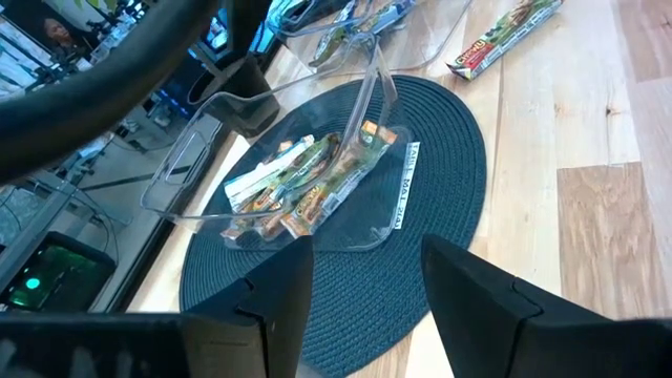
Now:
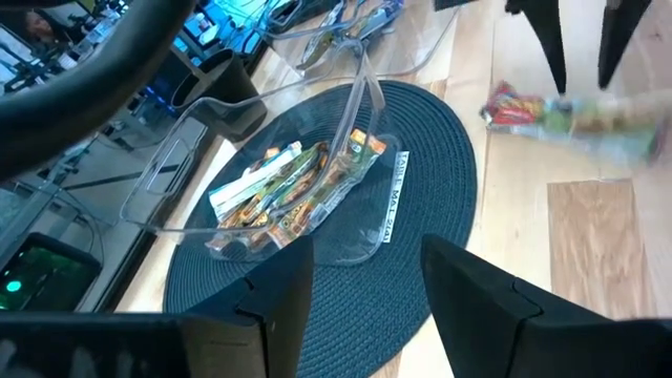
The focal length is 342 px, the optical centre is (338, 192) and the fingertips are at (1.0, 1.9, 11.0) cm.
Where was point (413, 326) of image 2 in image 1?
[423, 307]
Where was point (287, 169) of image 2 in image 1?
[299, 160]
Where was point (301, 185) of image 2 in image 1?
[314, 175]
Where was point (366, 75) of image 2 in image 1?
[379, 65]
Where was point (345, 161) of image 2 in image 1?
[357, 151]
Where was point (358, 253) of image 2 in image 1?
[370, 239]
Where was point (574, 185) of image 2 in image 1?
[583, 170]
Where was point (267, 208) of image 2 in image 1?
[280, 198]
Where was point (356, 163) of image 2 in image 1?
[367, 153]
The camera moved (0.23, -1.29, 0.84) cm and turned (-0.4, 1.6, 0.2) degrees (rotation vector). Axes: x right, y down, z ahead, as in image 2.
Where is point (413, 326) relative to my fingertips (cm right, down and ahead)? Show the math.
In image 1: (423, 307)
Lens distortion: small
Corrected for the turn = (423, 307) rotated by (0.4, -1.6, -0.2) degrees = (413, 303)
Shift in y = 303 - 326 = -23 px
Pixels from centre = 303 - 192 = 111 px
Depth = (focal length · move down - pixels from centre · move ahead) / shift = (342 · (-1.29) - 111 · 0.84) / (-23) = (-441.18 - 93.24) / (-23) = -534.42 / (-23) = 23.2 cm
Right of the camera = (x - centre x) · depth / focal length = (413 - 338) · 23.2 / 342 = 5.1 cm
Down from the camera = (y - centre y) · depth / focal length = (326 - 192) · 23.2 / 342 = 9.1 cm
From the fingertips = (right, down, depth) - fingertips = (5.1, 9.1, 23.2) - (1.0, 1.9, 11.0) = (4.1, 7.2, 12.2) cm
Between the fingers? no
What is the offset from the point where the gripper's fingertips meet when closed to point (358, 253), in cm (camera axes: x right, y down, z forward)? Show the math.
In image 1: (370, 239)
Lens distortion: small
Corrected for the turn = (370, 239) rotated by (0.4, -1.6, -0.2) degrees = (361, 236)
Shift in y = 236 - 253 = -17 px
Pixels from centre = 236 - 192 = 44 px
Depth = (focal length · move down - pixels from centre · move ahead) / shift = (342 · (-1.29) - 44 · 0.84) / (-17) = (-441.18 - 36.96) / (-17) = -478.14 / (-17) = 28.1 cm
Right of the camera = (x - centre x) · depth / focal length = (358 - 338) · 28.1 / 342 = 1.6 cm
Down from the camera = (y - centre y) · depth / focal length = (253 - 192) · 28.1 / 342 = 5.0 cm
From the fingertips = (right, down, depth) - fingertips = (1.6, 5.0, 28.1) - (1.0, 1.9, 11.0) = (0.6, 3.1, 17.1) cm
Between the fingers? no
